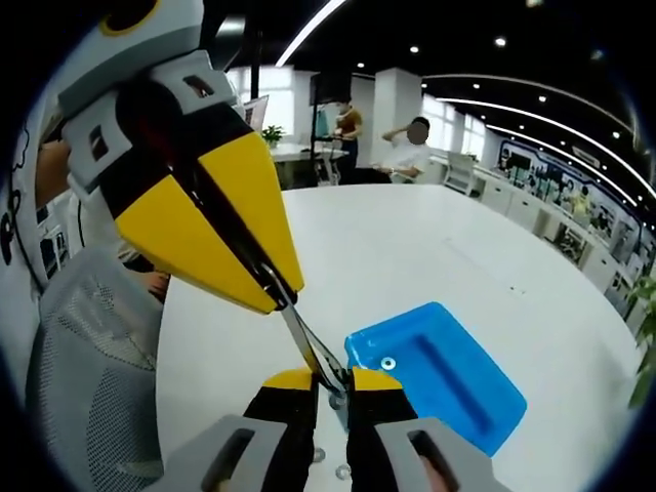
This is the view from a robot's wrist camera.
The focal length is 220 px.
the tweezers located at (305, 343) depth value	3.0 in
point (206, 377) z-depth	7.1 in
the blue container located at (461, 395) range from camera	6.5 in
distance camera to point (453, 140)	154.2 in
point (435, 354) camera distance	8.3 in
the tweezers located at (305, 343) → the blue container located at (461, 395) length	8.2 in
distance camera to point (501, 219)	26.3 in
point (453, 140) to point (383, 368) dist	215.4 in
